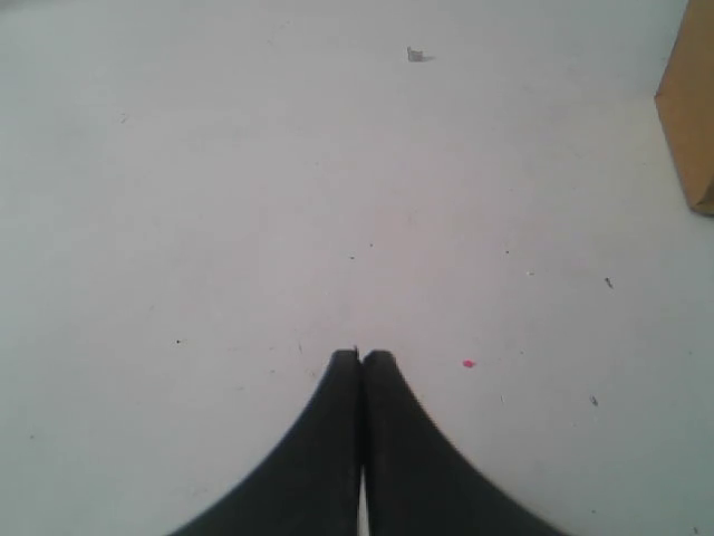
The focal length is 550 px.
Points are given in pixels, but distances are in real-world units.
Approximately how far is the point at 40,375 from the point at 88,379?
0.023 m

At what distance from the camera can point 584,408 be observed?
0.717 ft

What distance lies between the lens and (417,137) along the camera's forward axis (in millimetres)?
356

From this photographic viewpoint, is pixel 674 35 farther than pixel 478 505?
Yes

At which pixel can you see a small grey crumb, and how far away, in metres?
[415, 54], 0.425 metres

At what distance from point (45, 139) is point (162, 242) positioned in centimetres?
15.5

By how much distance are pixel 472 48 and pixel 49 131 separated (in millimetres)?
317

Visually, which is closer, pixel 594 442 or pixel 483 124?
pixel 594 442

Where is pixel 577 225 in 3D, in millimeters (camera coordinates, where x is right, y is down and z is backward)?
(117, -10, -292)

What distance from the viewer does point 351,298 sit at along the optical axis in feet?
0.877

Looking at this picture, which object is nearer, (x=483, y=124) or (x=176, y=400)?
(x=176, y=400)

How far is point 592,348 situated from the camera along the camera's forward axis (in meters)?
0.238

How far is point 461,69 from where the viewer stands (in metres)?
0.407

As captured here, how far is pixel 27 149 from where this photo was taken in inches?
14.98

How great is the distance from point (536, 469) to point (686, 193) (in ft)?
0.591

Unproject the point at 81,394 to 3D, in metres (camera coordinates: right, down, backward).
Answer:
(-0.118, 0.065, -0.239)

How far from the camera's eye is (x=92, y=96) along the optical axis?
42.2cm

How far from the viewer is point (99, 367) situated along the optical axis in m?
0.249
